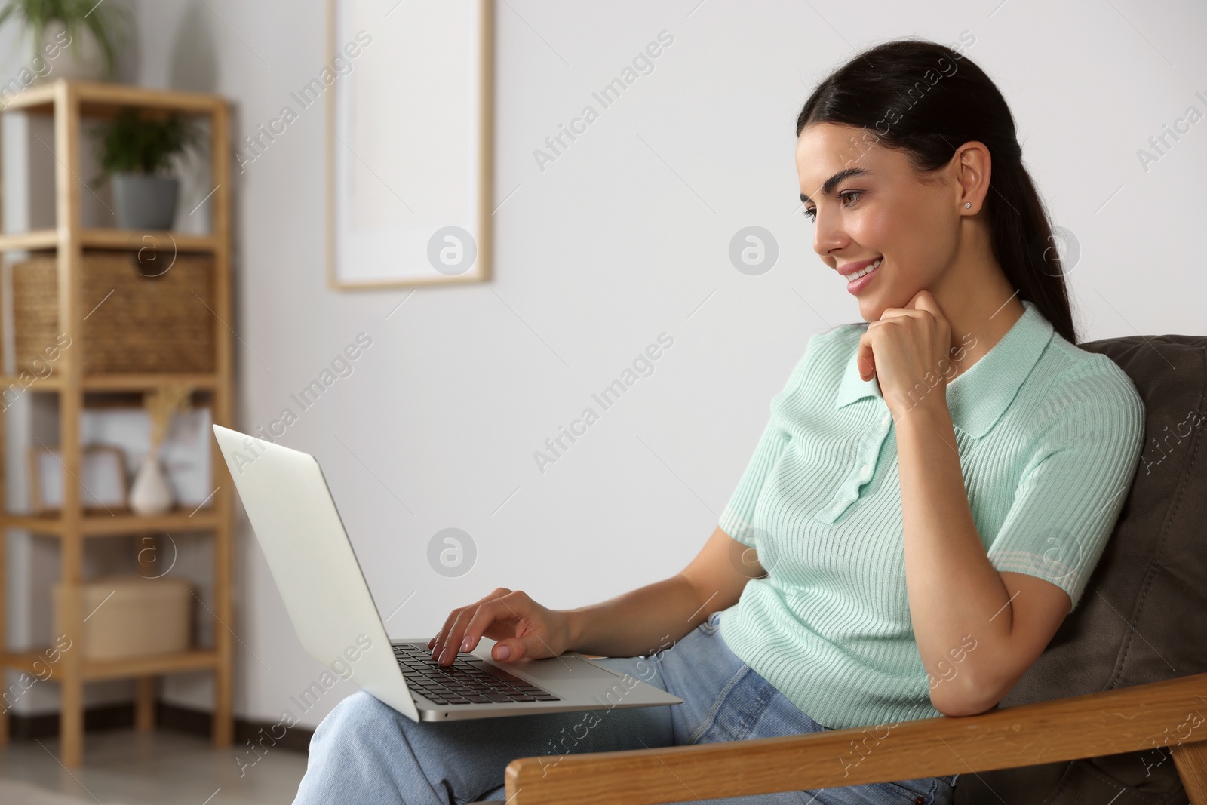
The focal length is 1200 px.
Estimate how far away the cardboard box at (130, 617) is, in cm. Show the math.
Endpoints: (53, 619), (191, 616)
Real span ≈ 36.9 cm
Apparent span = √((191 - 53)² + (619 - 616)²) = 138 px
Depth = focal length · real span / apparent span = 1200 · 36.9 / 138 = 320.9 cm
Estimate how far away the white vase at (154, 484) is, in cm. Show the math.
Endpoints: (149, 454), (149, 515)
Real span ≈ 16.6 cm
Apparent span = 515 - 454 = 61 px
Depth = focal length · real span / apparent span = 1200 · 16.6 / 61 = 326.6 cm
